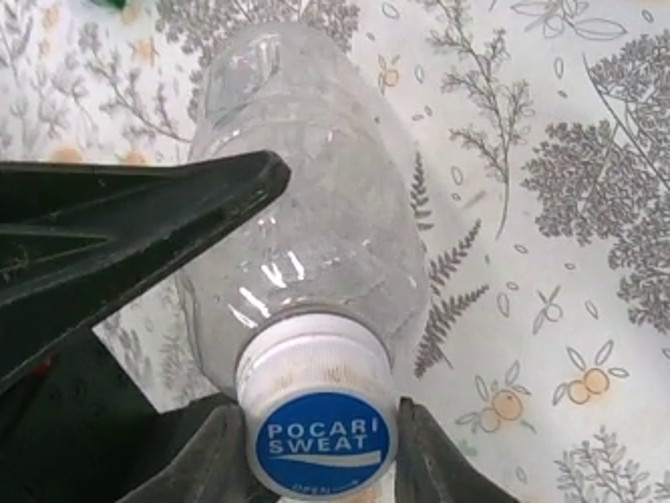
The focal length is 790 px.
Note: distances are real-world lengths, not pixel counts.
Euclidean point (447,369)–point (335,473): 19 cm
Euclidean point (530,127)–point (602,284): 7 cm
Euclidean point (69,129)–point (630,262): 33 cm
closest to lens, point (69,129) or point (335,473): point (335,473)
